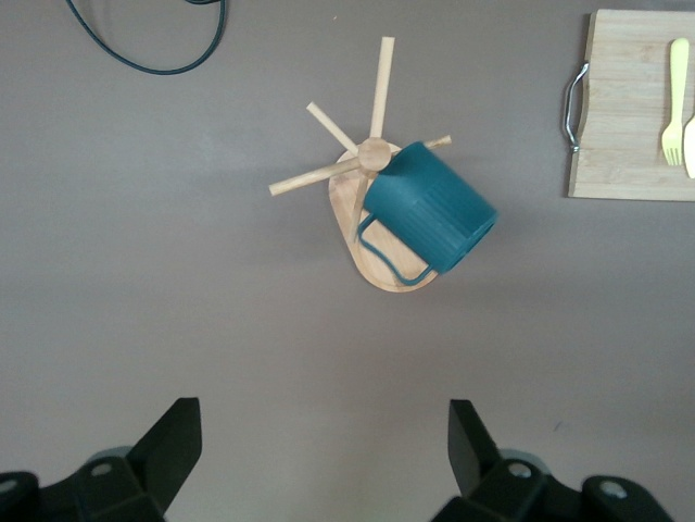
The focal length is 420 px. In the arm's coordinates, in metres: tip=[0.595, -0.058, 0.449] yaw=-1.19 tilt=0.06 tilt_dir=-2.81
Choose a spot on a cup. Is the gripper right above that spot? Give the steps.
Cup: at (418, 198)
Where the gripper would land: (344, 263)
Gap right in the image ≈ 0.067 m
Gap up in the image ≈ 0.089 m
Image right, in the arm's axes = (cos(yaw), sin(yaw)) = (cos(-1.19), sin(-1.19)) = (0.372, -0.928)
Image up, in the arm's axes = (-sin(yaw), cos(yaw)) = (0.928, 0.372)
Move = gap right · image right + gap up · image up = 0.067 · (0.372, -0.928) + 0.089 · (0.928, 0.372) = (0.108, -0.029) m
Target = tip + move = (0.595, -0.058) + (0.108, -0.029) = (0.703, -0.087) m
Distance to move = √(0.108² + (-0.029)²) = 0.112 m
Lined up (within 0.02 m)? 0.112 ≥ 0.02, so no
